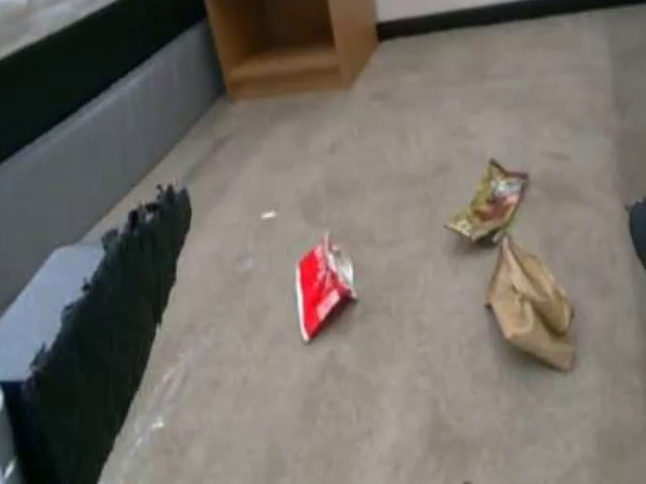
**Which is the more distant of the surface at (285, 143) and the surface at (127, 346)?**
surface at (285, 143)

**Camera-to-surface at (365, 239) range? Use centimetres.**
95

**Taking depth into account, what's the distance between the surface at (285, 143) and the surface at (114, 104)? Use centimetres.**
42

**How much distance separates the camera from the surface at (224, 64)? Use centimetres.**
161

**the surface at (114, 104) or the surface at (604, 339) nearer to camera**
surface at (604, 339)

